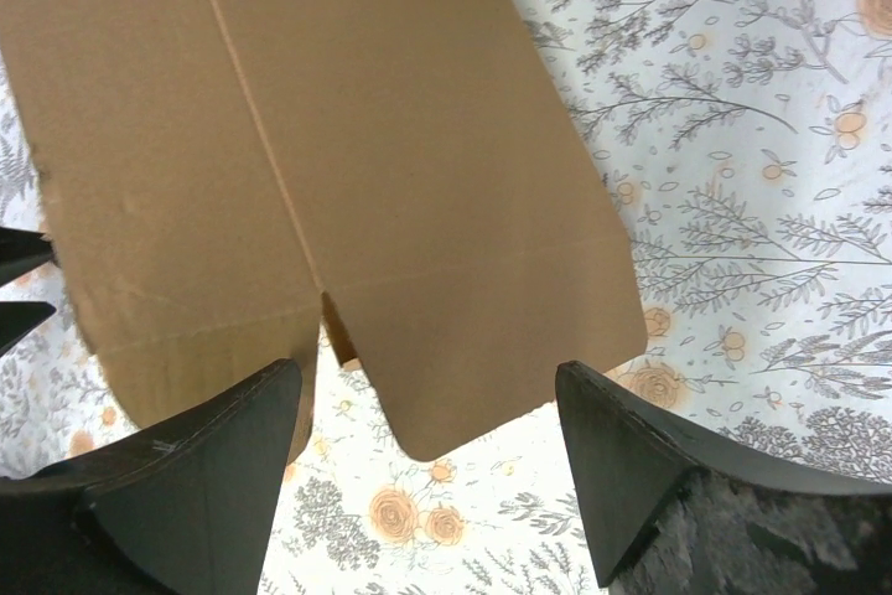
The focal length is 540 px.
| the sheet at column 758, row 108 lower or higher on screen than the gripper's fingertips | higher |
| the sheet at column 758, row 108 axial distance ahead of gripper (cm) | 19.7 |
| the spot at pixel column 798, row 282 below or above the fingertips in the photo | above |
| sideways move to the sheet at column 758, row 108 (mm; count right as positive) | 188 |
